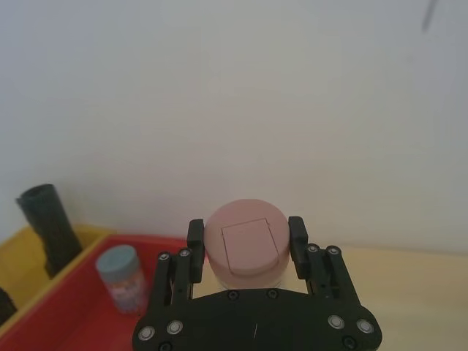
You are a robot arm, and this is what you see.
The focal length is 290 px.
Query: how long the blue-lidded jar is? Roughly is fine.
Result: 9 centimeters.
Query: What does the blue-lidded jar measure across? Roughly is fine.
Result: 5 centimeters.
